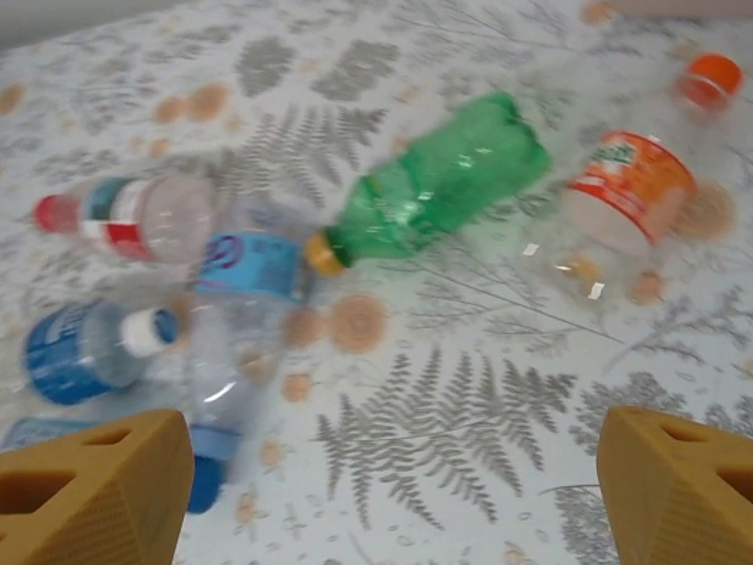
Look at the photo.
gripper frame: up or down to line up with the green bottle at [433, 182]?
To aim directly at the green bottle at [433, 182], the end effector must shift, in its own frame, down.
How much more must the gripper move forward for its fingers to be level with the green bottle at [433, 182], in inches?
Looks like 9.2 in.
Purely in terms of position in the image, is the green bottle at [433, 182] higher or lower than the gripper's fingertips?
In the image, the green bottle at [433, 182] appears higher than the gripper's fingertips.
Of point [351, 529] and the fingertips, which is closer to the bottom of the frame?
Point [351, 529] is nearer the bottom of the frame than the fingertips.
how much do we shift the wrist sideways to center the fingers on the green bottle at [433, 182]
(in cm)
2.4 cm to the right to line up with the green bottle at [433, 182].
